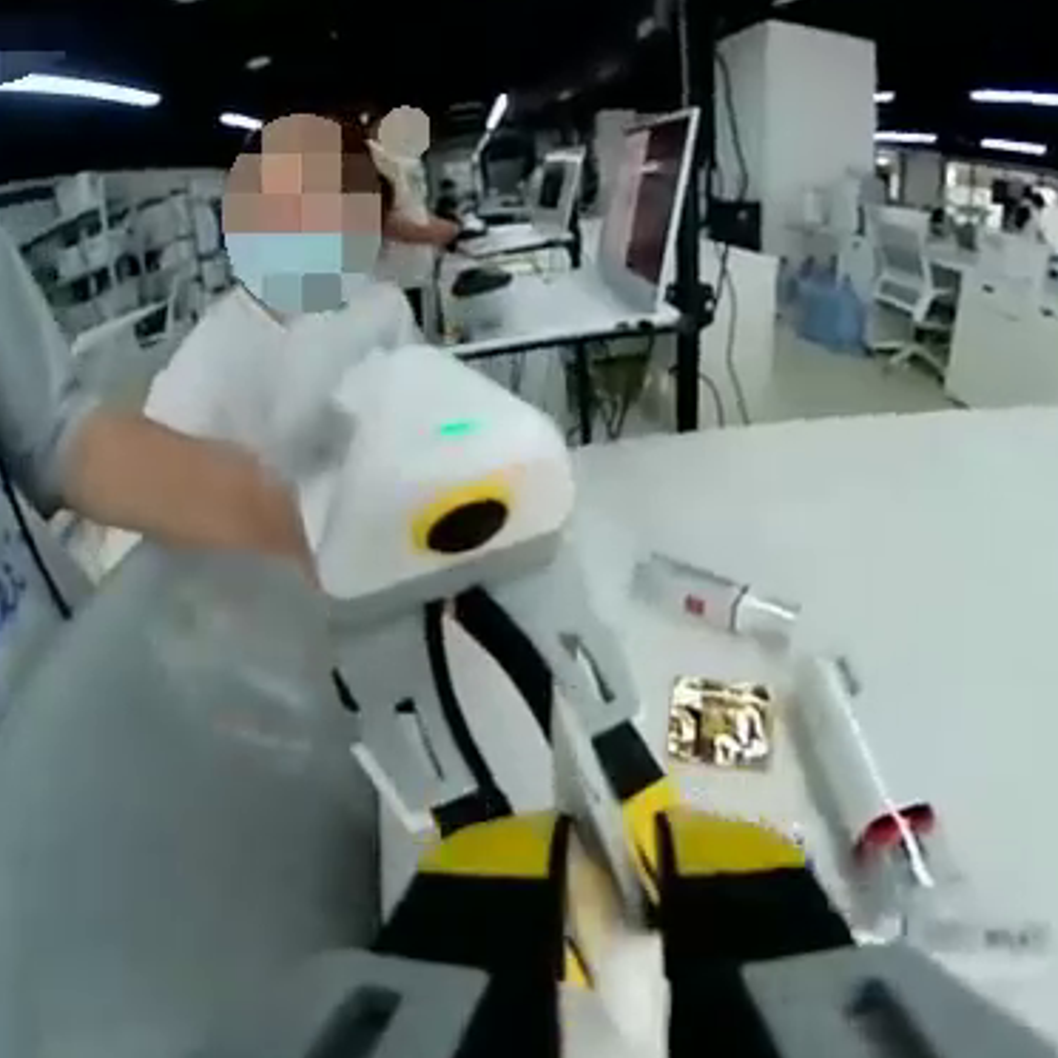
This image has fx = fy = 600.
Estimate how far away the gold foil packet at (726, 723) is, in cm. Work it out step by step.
Actual span ≈ 6.2 cm
Edge pixels: (669, 717), (771, 728)
Span in the image = √((771 − 669)² + (728 − 717)²) = 103 px
Depth = focal length × actual span ÷ span in the image = 600 × 6.2 ÷ 103 = 36.1 cm
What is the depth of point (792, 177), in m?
3.642
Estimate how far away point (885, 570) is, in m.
0.459
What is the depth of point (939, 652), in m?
0.378
